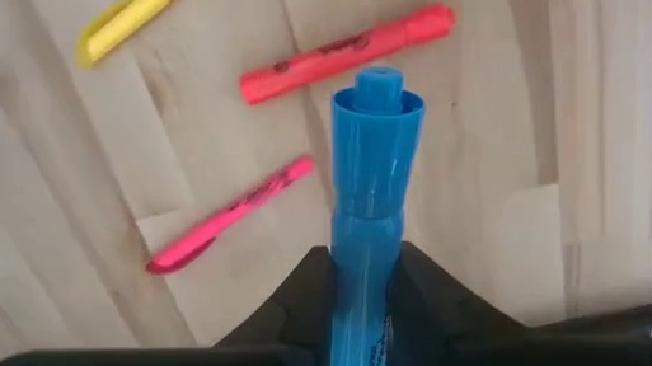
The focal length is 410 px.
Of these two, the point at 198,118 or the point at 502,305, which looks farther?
the point at 502,305

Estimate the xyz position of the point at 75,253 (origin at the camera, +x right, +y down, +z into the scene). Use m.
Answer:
(-0.178, 0.050, 0.285)

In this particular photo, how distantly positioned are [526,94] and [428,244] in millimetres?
113

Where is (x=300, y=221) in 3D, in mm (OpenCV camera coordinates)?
(-17, 26, 277)

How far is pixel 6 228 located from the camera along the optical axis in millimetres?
277

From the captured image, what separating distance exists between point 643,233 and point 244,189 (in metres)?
0.27

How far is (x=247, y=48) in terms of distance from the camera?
235 mm

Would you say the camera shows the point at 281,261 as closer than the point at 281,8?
No

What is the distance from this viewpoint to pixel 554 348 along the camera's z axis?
0.04 meters

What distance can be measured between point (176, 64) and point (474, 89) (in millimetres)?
176

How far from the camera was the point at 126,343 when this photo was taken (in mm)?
317

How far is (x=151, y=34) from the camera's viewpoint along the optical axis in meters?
0.23

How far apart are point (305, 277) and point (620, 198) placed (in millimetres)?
278

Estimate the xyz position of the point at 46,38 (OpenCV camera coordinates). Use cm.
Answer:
(-16.0, -8.3, 23.2)

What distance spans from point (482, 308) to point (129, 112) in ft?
0.79

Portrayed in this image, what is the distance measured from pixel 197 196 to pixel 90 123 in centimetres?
7.8

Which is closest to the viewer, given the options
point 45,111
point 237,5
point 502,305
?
point 237,5

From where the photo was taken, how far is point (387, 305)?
0.09m

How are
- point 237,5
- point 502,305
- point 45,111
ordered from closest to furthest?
point 237,5, point 45,111, point 502,305

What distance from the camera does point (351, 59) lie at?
22.4 centimetres

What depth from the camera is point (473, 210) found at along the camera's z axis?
27.6 cm

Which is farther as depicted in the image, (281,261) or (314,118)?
(281,261)

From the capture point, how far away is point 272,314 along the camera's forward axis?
6.6cm
